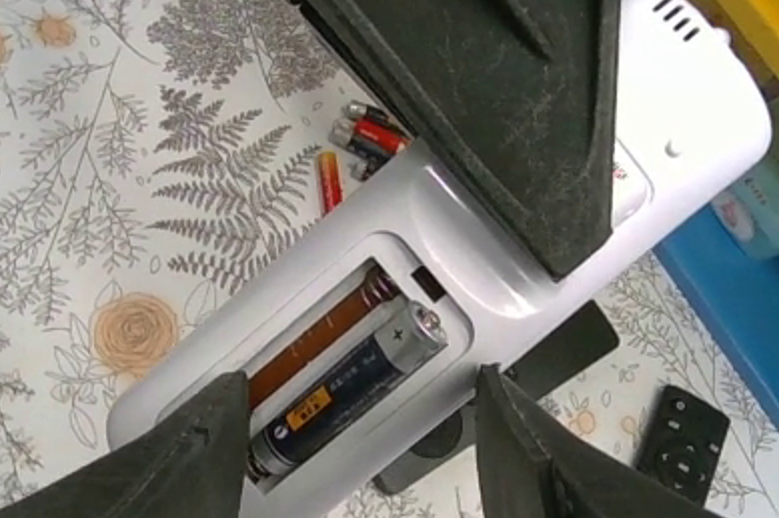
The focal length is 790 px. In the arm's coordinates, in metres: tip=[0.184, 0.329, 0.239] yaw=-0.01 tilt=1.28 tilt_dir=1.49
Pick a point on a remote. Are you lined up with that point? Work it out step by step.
Remote: at (683, 437)
Where the gripper would land if it went straight down: (359, 391)
Gap right in the image ~ 0.211 m
Gap up in the image ~ 0.047 m (as if seen from straight overhead; perspective puts the point's pixel below the landing spot)
Image right, in the arm's axes = (cos(yaw), sin(yaw)) = (cos(-0.01), sin(-0.01)) = (1.000, -0.010)
Image up, in the arm's axes = (-sin(yaw), cos(yaw)) = (0.010, 1.000)
Move = gap right * image right + gap up * image up = 0.211 * (1.000, -0.010) + 0.047 * (0.010, 1.000) = (0.211, 0.045) m
New position = tip + move = (0.184, 0.329) + (0.211, 0.045) = (0.395, 0.374) m
Distance to move = sqrt(0.211**2 + 0.045**2) = 0.216 m
Lined up (within 0.02 m)? 0.216 >= 0.02, so no
